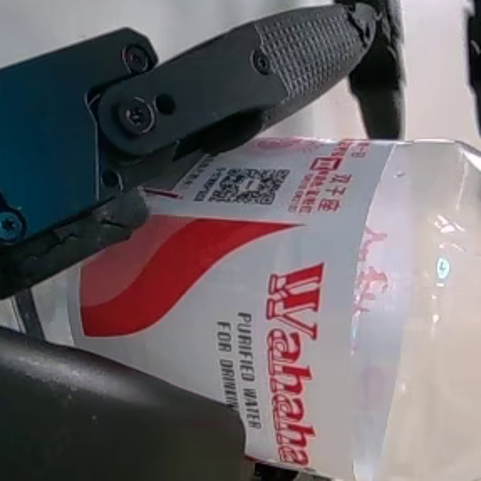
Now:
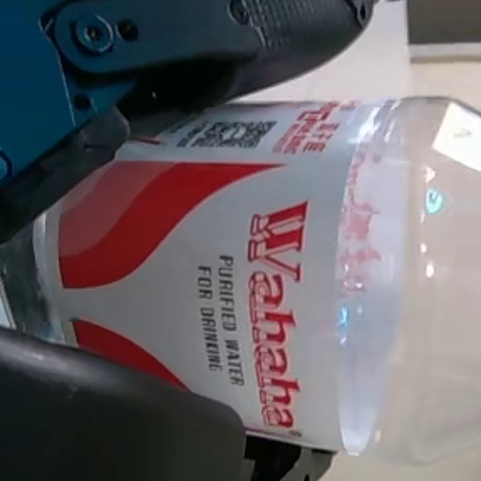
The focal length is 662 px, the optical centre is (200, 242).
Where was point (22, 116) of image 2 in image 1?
moved
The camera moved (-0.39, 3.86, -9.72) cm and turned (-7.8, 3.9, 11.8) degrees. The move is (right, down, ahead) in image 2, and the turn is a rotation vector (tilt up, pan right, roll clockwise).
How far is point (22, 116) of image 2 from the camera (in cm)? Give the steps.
In image 1: it moved, so can't triangulate
Estimated depth ~ 7.8 cm
